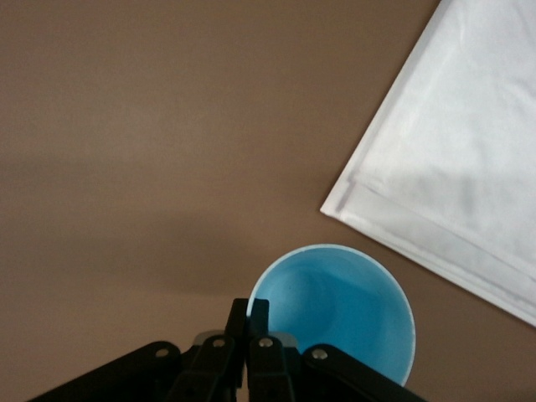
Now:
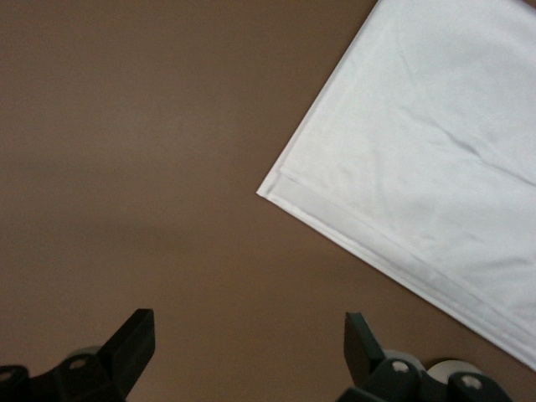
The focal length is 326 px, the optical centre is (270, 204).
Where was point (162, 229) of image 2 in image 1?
[190, 270]
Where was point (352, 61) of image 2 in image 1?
[446, 20]
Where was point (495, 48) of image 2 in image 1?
out of view
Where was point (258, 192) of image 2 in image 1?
[323, 209]
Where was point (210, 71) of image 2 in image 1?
[246, 44]
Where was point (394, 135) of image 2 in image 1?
[506, 120]
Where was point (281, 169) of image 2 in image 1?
[356, 176]
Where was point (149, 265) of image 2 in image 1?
[175, 320]
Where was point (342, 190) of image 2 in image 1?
[438, 199]
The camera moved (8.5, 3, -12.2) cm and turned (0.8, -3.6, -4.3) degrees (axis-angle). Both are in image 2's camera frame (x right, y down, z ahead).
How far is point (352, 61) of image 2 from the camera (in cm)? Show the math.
Match in image 1: (446, 20)
Lens distortion: small
With the camera's turn undone = (446, 20) rotated by (-0.8, 3.6, 4.3) degrees = (486, 34)
Shift in x = 486 − 352 = 134 px
Pixels from centre = 486 − 270 = 216 px
Depth = (focal length × move right − pixels from centre × move ahead) / shift = (326 × 8.5 − 216 × (-12.2)) / 134 = (2771 − (-2635.2)) / 134 = 5406.2 / 134 = 40.3 cm
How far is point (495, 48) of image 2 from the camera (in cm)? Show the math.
Match in image 1: out of view, so can't triangulate
Estimated depth ≈ 38.4 cm
